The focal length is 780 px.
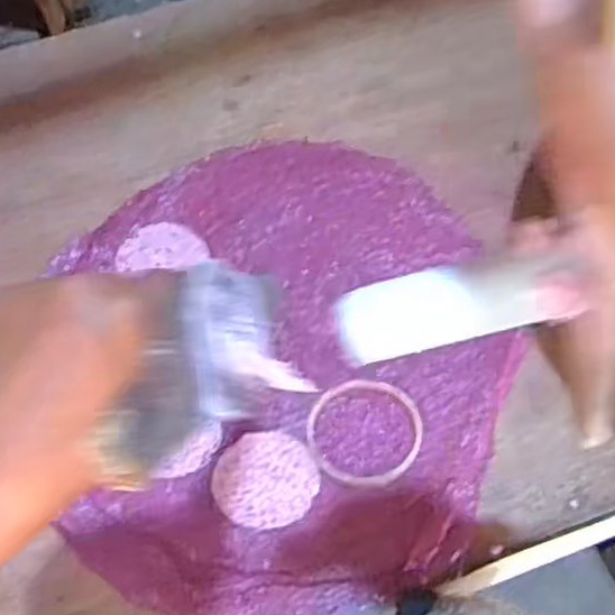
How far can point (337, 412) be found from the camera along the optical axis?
61.1cm

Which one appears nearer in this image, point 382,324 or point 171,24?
point 382,324

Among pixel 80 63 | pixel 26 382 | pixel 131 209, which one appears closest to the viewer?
pixel 26 382

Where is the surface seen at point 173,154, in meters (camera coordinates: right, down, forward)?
(-0.125, -0.142, 0.758)

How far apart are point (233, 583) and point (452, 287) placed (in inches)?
13.25

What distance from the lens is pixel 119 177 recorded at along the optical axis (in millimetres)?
739

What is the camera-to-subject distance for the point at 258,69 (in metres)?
0.803

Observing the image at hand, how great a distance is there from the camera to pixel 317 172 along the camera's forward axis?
72.1cm

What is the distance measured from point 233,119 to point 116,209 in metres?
0.150

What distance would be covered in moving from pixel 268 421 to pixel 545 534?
235 mm

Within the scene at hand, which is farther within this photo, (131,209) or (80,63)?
(80,63)

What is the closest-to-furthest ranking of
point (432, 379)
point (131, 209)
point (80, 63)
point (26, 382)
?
point (26, 382) < point (432, 379) < point (131, 209) < point (80, 63)

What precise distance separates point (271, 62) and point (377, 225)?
0.730 feet

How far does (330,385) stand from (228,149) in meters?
0.262

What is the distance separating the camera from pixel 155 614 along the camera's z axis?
549mm

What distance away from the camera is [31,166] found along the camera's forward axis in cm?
75.3

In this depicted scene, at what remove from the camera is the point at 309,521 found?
1.860ft

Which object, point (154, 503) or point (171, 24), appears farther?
point (171, 24)

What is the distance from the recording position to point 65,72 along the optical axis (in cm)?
80.9

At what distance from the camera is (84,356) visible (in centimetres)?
30.0

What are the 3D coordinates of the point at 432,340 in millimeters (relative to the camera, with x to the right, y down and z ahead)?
(51, 14, 313)

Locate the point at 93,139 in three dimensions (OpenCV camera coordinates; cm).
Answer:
(-19.9, -15.5, 76.0)

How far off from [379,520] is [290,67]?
1.523ft
